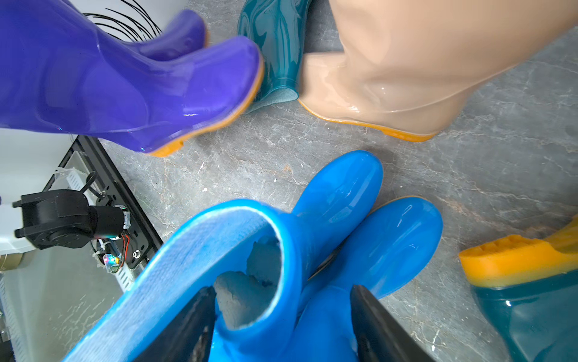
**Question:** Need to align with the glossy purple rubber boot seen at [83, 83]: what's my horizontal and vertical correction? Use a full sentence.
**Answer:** Pointing the fingers straight at the glossy purple rubber boot seen at [83, 83] calls for a shift of 194 mm to the left and 79 mm up.

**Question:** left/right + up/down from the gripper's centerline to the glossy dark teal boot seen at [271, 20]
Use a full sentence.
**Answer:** In the plane at right angles to the fingers, the tool must move to align with the glossy dark teal boot seen at [271, 20] by 22 mm to the left and 159 mm up.

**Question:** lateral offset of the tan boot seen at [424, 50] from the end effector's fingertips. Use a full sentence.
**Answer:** The TCP must translate sideways to align with the tan boot seen at [424, 50], by 103 mm to the right.

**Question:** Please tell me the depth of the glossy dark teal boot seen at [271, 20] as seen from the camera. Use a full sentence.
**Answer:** In this image, the depth of the glossy dark teal boot seen at [271, 20] is roughly 334 mm.

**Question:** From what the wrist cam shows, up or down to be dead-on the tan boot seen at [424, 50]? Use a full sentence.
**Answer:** The gripper, to aim squarely at the tan boot seen at [424, 50], must move in the image up.

